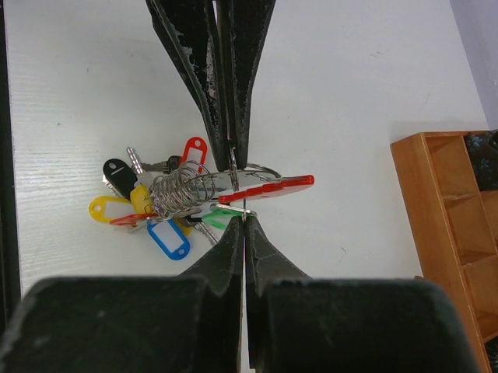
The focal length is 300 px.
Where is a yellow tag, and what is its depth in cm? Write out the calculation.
Position in the image: (138, 196)
Edge pixels: (137, 186), (144, 213)
Size in the image = √((144 − 137)² + (213 − 186)²) = 28 px
Actual size ≈ 2.2 cm
Distance = focal length × actual size ÷ size in the image = 300 × 2.2 ÷ 28 = 23.6 cm
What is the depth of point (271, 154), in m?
0.337
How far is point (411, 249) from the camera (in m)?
0.395
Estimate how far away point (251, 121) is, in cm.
33.6
